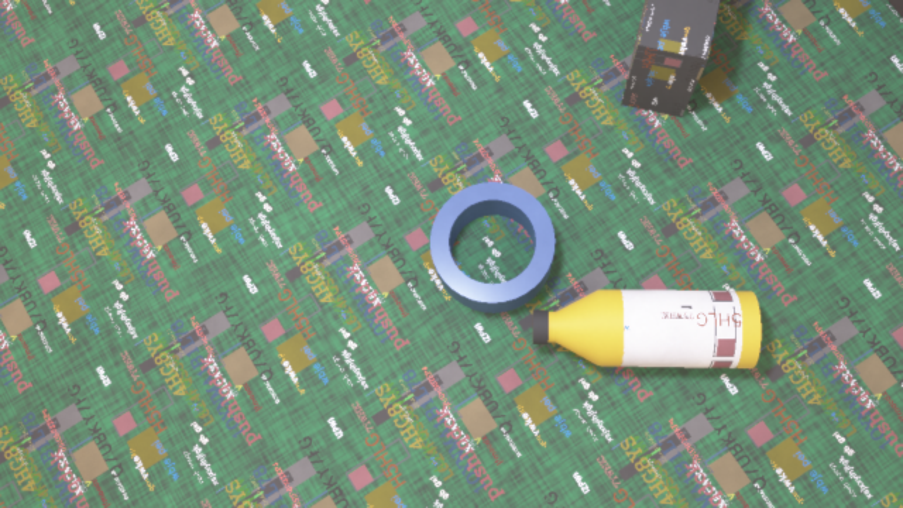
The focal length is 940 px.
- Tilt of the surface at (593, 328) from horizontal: 30°
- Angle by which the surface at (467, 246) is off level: 0°
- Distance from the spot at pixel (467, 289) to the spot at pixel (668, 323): 17.0 centimetres
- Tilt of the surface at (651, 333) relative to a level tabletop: 18°
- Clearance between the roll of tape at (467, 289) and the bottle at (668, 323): 1.3 centimetres
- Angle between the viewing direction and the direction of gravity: 15°
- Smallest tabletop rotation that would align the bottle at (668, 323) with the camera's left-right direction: 1°
